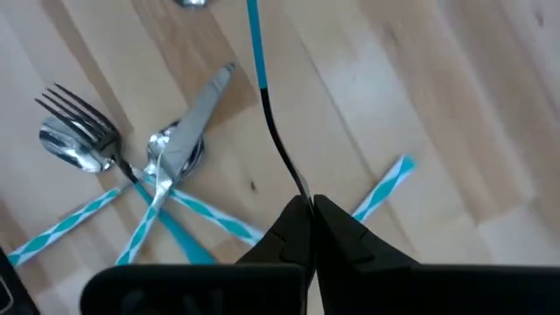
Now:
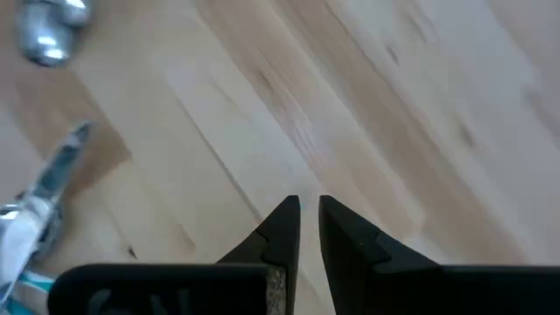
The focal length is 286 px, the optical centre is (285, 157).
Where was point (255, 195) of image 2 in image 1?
[368, 151]
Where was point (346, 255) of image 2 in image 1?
on the gripper
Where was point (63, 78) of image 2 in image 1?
[202, 20]
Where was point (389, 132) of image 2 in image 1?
[515, 105]
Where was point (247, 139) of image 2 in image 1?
[368, 97]
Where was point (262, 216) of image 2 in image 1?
[372, 171]
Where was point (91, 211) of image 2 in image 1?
[221, 146]
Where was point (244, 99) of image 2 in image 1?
[370, 56]
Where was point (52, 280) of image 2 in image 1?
[190, 199]
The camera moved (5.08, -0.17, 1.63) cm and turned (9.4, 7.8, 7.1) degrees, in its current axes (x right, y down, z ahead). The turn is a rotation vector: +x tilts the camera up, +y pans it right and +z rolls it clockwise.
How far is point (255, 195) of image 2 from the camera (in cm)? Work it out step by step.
Match in image 1: (368, 151)
Lens distortion: small
Corrected for the turn = (368, 151) rotated by (-9.4, -7.8, -7.1) degrees = (329, 190)
Shift in x = 329 - 255 = 74 px
Pixels from centre = 329 - 285 = 44 px
Depth = (focal length * move right - pixels from centre * move ahead) / shift = (286 * 5.08 - 44 * 1.63) / 74 = (1452.88 - 71.72) / 74 = 1381.16 / 74 = 18.7 cm
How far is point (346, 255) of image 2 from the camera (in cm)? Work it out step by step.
Match in image 1: it moves with the camera, so can't triangulate
Depth: about 7.5 cm
